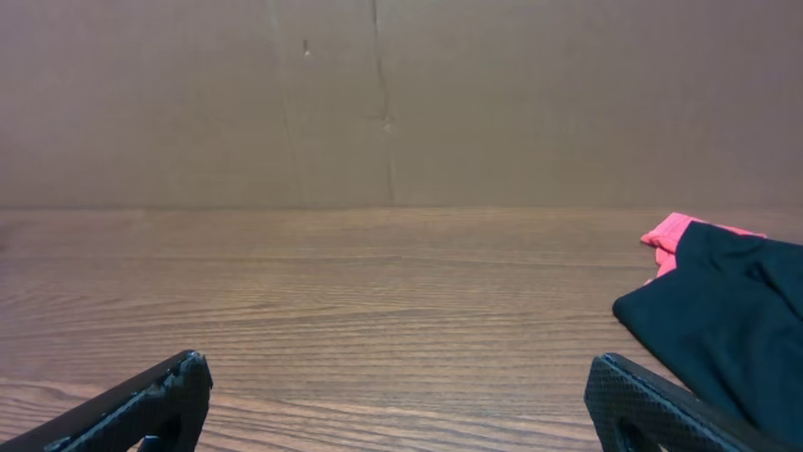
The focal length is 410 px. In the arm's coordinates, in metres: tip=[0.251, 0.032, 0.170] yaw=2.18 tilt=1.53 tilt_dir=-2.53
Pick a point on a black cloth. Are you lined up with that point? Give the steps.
Black cloth: at (715, 315)
Going straight down, the gripper lands: below the picture
Gap right in the picture ≈ 0.261 m
Gap up in the picture ≈ 0.208 m
Picture right, in the arm's axes = (cos(yaw), sin(yaw)) = (cos(2.18), sin(2.18)) = (-0.572, 0.820)
Picture up, in the arm's axes = (-sin(yaw), cos(yaw)) = (-0.820, -0.572)
Move = gap right × picture right + gap up × picture up = 0.261 × (-0.572, 0.820) + 0.208 × (-0.820, -0.572) = (-0.320, 0.095) m
Goal = tip + move = (0.251, 0.032) + (-0.320, 0.095) = (-0.069, 0.127) m
Length of the move = √((-0.320)² + 0.095²) = 0.334 m
Lined up (within 0.02 m)? 0.334 ≥ 0.02, so no
